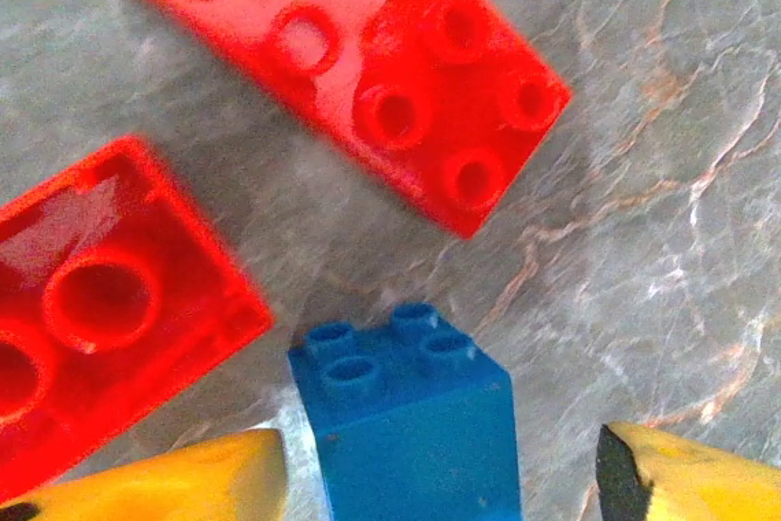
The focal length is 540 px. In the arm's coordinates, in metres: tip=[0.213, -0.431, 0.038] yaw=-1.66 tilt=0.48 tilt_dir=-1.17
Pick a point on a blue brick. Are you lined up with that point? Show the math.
Blue brick: at (411, 450)
Where the gripper would land: (438, 451)
Error right in the picture ≈ -0.009 m
Error up in the picture ≈ 0.007 m
Picture right, in the arm's axes = (cos(yaw), sin(yaw)) = (cos(-1.66), sin(-1.66)) = (-0.089, -0.996)
Picture up, in the arm's axes = (-sin(yaw), cos(yaw)) = (0.996, -0.089)
Move = error right × picture right + error up × picture up = -0.009 × (-0.089, -0.996) + 0.007 × (0.996, -0.089) = (0.008, 0.008) m
Goal = tip + move = (0.213, -0.431) + (0.008, 0.008) = (0.221, -0.423) m
Length of the move = √(0.008² + 0.008²) = 0.011 m
Lined up (within 0.02 m)? 0.011 < 0.02, so yes
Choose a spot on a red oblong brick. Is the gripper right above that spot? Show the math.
Red oblong brick: at (343, 59)
Where the gripper would land: (438, 451)
Error right in the picture ≈ -0.013 m
Error up in the picture ≈ 0.064 m
Picture right, in the arm's axes = (cos(yaw), sin(yaw)) = (cos(-1.66), sin(-1.66)) = (-0.089, -0.996)
Picture up, in the arm's axes = (-sin(yaw), cos(yaw)) = (0.996, -0.089)
Move = error right × picture right + error up × picture up = -0.013 × (-0.089, -0.996) + 0.064 × (0.996, -0.089) = (0.065, 0.007) m
Goal = tip + move = (0.213, -0.431) + (0.065, 0.007) = (0.278, -0.424) m
Length of the move = √(0.065² + 0.007²) = 0.065 m
Lined up (within 0.02 m)? 0.065 ≥ 0.02, so no
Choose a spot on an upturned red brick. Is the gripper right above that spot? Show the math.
Upturned red brick: at (96, 306)
Where the gripper would land: (438, 451)
Error right in the picture ≈ -0.049 m
Error up in the picture ≈ 0.032 m
Picture right, in the arm's axes = (cos(yaw), sin(yaw)) = (cos(-1.66), sin(-1.66)) = (-0.089, -0.996)
Picture up, in the arm's axes = (-sin(yaw), cos(yaw)) = (0.996, -0.089)
Move = error right × picture right + error up × picture up = -0.049 × (-0.089, -0.996) + 0.032 × (0.996, -0.089) = (0.036, 0.046) m
Goal = tip + move = (0.213, -0.431) + (0.036, 0.046) = (0.249, -0.385) m
Length of the move = √(0.036² + 0.046²) = 0.058 m
Lined up (within 0.02 m)? 0.058 ≥ 0.02, so no
